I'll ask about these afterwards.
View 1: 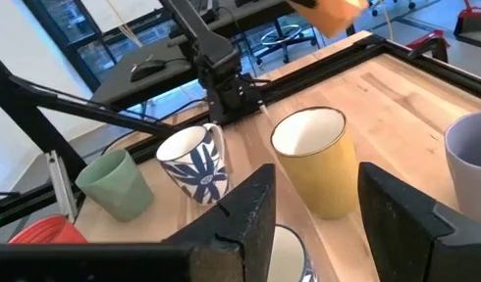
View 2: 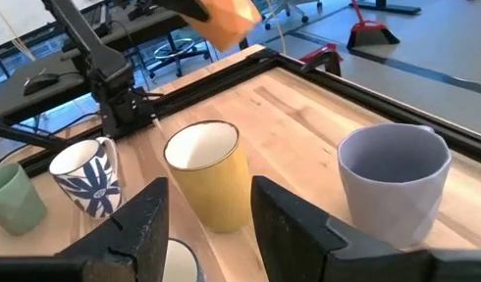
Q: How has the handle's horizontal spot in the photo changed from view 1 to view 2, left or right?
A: left
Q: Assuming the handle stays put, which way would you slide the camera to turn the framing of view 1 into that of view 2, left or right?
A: right
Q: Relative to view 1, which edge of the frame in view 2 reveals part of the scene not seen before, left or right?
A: right
